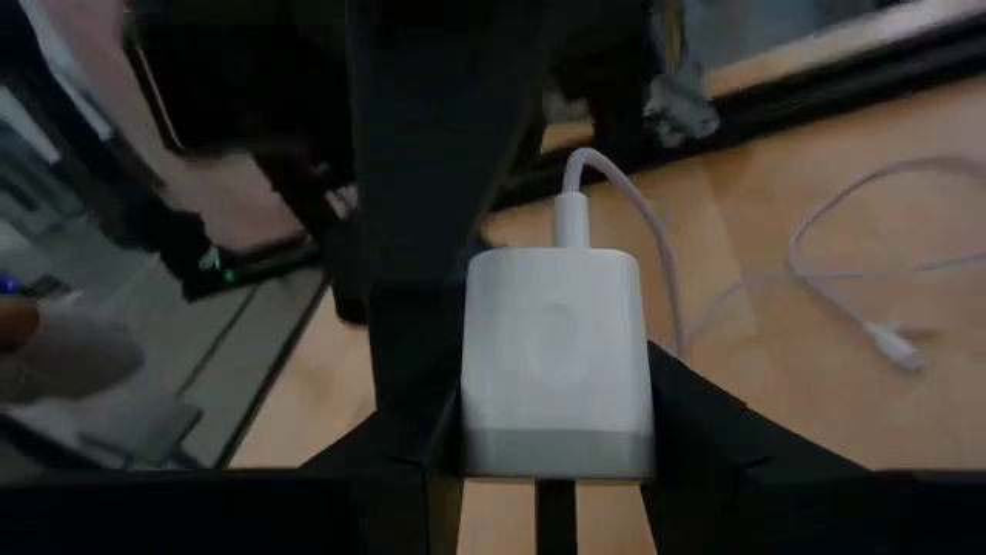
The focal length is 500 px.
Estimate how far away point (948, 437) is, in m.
0.221
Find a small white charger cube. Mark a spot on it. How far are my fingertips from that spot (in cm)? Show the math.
Where the fingertips would meet: pixel (546, 363), depth ≈ 10.9 cm
Small white charger cube: pixel (556, 375), depth ≈ 7.9 cm
Ahead = object depth - fingertip depth = 7.9 - 10.9 = -3.0 cm
Right of the fingertips ≈ -0.1 cm
Down from the fingertips ≈ -0.3 cm
Straight-line distance = sqrt(ahead^2 + right^2 + down^2) = sqrt((-3.0)^2 + (-0.1)^2 + (-0.3)^2) = 3.0 cm
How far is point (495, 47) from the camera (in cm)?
7.4
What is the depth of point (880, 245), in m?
0.309
